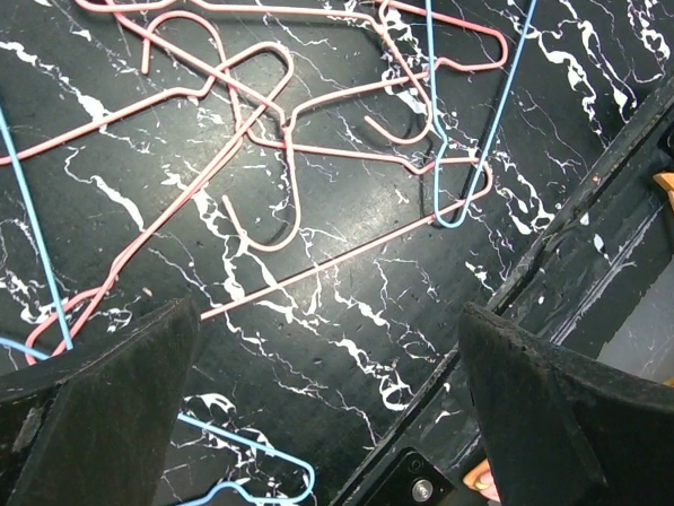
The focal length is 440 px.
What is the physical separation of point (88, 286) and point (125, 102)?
135 millimetres

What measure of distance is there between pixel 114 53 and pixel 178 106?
0.056 m

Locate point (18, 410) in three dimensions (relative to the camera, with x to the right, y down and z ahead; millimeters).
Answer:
(-48, 24, 65)

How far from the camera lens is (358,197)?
37.2 cm

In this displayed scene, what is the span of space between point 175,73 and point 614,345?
1.615ft

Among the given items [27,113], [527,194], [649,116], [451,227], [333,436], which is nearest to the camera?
[27,113]

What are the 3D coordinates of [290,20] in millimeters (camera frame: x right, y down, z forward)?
(-37, -184, 350)

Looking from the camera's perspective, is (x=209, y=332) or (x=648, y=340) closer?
(x=209, y=332)

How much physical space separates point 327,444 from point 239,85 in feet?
0.974

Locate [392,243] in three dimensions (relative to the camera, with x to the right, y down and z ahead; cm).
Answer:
(4.8, -0.8, 38.4)

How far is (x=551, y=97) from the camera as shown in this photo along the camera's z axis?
0.428 m

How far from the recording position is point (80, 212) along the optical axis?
0.310 metres

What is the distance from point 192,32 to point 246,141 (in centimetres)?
8.9

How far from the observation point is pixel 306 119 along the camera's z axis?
1.171 feet

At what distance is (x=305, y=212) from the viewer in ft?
1.179

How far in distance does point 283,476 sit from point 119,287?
0.660 ft

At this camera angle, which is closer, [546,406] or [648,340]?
[546,406]

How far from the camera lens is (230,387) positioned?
13.64 inches

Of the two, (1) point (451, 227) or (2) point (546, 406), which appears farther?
(1) point (451, 227)

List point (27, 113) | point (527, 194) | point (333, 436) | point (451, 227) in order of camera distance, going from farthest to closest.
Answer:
point (527, 194) → point (451, 227) → point (333, 436) → point (27, 113)

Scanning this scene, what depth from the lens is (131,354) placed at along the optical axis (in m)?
0.101

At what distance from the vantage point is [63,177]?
0.306m

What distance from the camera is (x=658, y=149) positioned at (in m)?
0.475
